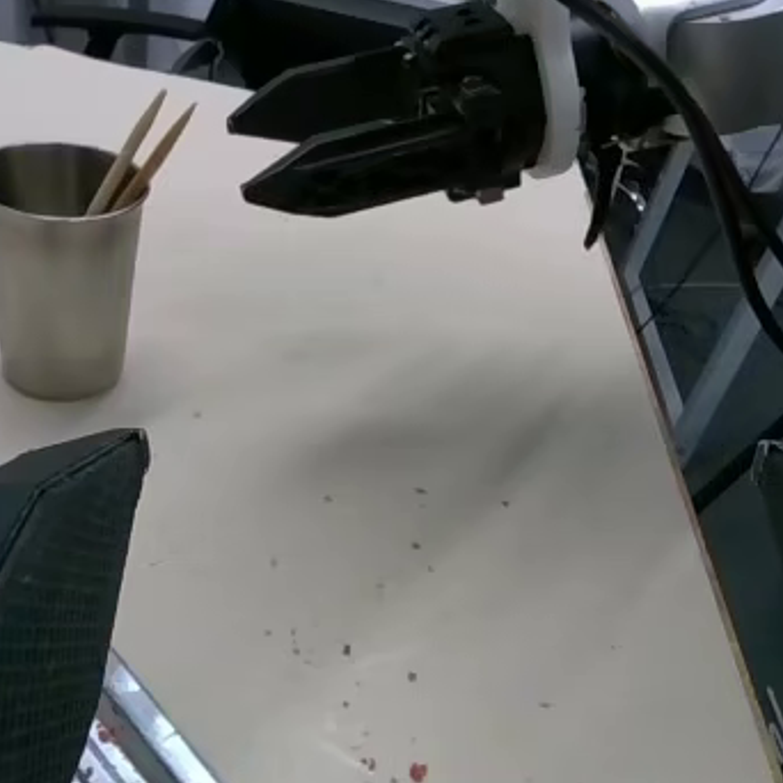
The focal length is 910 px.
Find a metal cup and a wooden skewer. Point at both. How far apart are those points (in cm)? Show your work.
Metal cup: at (58, 264), depth ~ 32.2 cm
Wooden skewer: at (124, 154), depth ~ 33.8 cm
Difference in the image plane ~ 4.8 cm
Depth difference = 33.8 - 32.2 = 1.6 cm
Total distance = sqrt(difference in the image plane**2 + depth difference**2) = sqrt(4.8**2 + 1.6**2) = 5.1 cm
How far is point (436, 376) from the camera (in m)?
0.426
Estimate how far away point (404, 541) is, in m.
0.330
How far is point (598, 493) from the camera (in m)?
0.378
